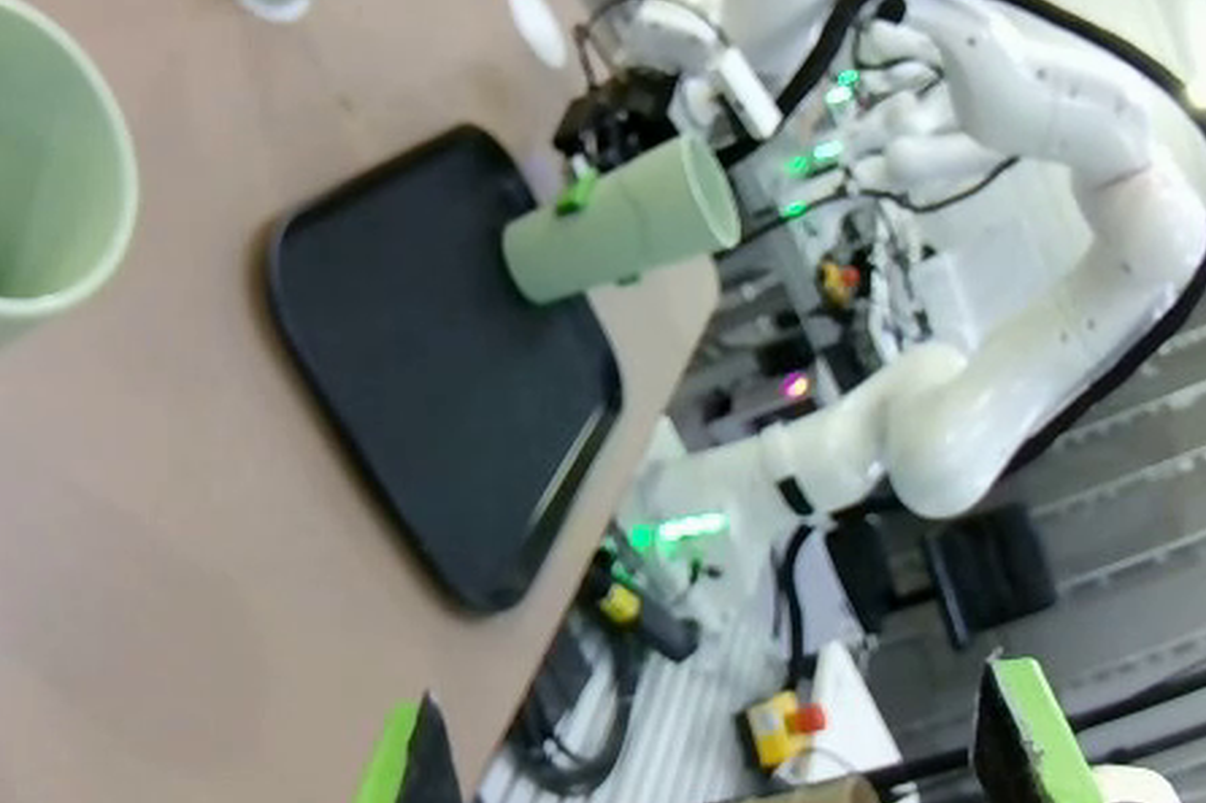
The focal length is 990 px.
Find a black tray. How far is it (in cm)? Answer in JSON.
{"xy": [471, 398], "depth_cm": 63.1}
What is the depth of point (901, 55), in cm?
235.0
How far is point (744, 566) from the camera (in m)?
1.131
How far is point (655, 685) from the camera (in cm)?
100.7
